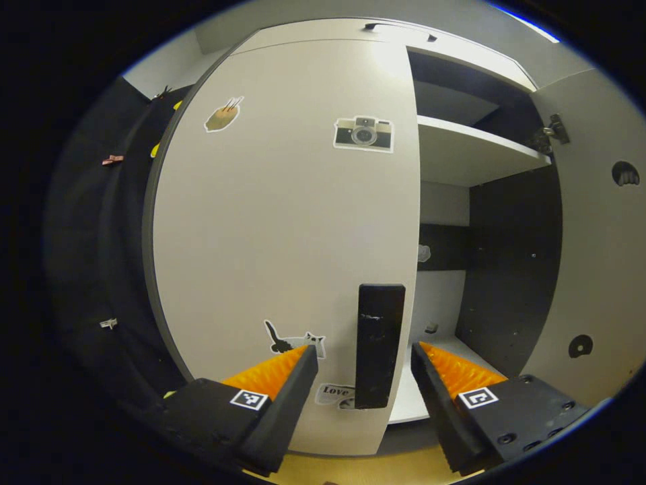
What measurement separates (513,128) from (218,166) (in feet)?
1.484

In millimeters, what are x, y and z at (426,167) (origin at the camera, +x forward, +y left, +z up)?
(338, -184, 159)

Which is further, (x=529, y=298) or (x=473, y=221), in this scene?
(x=473, y=221)

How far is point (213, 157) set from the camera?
0.169 m

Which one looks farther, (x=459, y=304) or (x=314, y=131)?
(x=459, y=304)

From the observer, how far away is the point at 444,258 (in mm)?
447

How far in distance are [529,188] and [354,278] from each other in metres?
0.339

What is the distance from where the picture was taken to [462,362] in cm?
8.7

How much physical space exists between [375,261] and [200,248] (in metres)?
0.153

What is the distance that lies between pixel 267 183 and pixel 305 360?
15.0 centimetres

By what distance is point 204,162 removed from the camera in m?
0.170

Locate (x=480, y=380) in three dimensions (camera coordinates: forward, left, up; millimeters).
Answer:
(63, -73, -79)

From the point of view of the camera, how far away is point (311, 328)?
169mm

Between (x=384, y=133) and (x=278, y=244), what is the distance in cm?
13.7

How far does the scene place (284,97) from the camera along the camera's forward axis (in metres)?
0.163

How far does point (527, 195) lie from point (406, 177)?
27.5cm

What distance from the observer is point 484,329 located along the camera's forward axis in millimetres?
338

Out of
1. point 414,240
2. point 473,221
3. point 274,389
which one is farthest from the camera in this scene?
point 473,221

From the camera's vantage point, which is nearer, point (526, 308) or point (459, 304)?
point (526, 308)

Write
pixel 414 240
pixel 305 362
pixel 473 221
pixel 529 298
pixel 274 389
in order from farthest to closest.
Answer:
pixel 473 221
pixel 529 298
pixel 414 240
pixel 305 362
pixel 274 389

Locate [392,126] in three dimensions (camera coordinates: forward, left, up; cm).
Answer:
(15.5, -5.5, 11.5)

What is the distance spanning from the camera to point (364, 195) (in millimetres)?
160

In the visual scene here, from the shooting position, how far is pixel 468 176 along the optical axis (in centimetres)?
33.5
